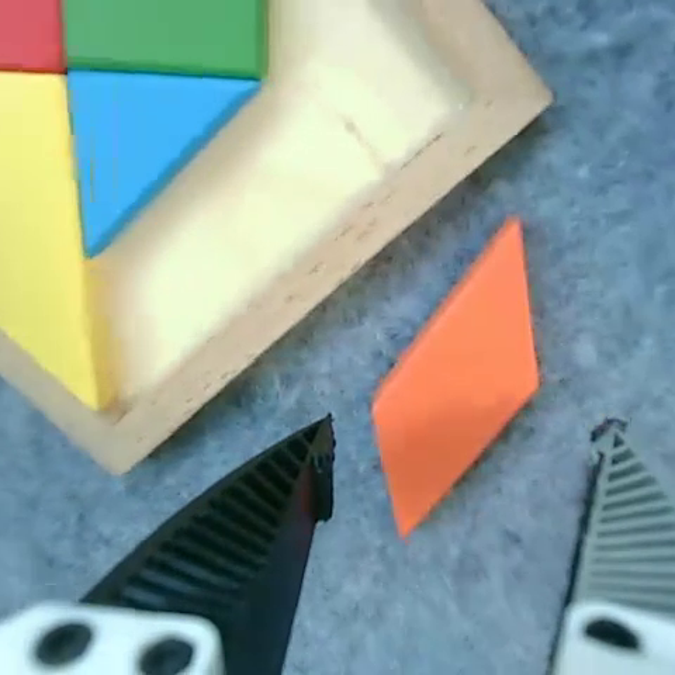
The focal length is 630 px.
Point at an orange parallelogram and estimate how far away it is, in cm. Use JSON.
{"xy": [459, 377], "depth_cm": 13.4}
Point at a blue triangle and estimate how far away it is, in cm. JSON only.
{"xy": [134, 128], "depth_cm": 11.9}
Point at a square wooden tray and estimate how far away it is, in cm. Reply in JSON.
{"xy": [374, 236], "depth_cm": 12.7}
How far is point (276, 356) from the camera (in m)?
0.146
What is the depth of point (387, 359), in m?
0.144
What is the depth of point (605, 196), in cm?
12.7
